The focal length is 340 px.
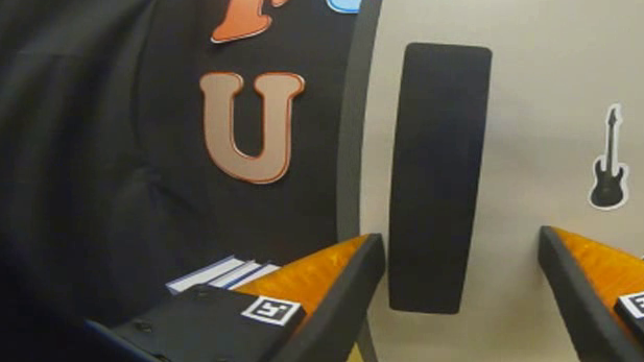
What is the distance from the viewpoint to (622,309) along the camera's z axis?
62 millimetres

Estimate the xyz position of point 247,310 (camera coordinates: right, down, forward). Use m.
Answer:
(-0.026, 0.044, 0.096)

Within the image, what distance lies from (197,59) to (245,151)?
40.2cm

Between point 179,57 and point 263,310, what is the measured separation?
1.194 metres

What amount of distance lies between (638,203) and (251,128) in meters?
0.901

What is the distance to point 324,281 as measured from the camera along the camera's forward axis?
0.125 m

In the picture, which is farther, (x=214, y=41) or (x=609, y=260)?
(x=214, y=41)

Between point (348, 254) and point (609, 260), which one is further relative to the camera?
point (348, 254)

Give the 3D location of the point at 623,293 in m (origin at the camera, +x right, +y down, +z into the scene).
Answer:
(0.087, 0.048, 0.072)

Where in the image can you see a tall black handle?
(437, 176)

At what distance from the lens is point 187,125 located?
105.8 centimetres

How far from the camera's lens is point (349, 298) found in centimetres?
12.0

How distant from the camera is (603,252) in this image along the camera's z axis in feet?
0.330

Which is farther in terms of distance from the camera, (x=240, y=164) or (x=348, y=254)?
(x=240, y=164)

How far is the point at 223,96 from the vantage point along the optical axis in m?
0.963

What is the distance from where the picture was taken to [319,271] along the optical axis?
5.21 inches

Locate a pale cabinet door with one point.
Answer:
(596, 75)

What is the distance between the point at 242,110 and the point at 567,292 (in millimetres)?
936

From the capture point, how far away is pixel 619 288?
76mm
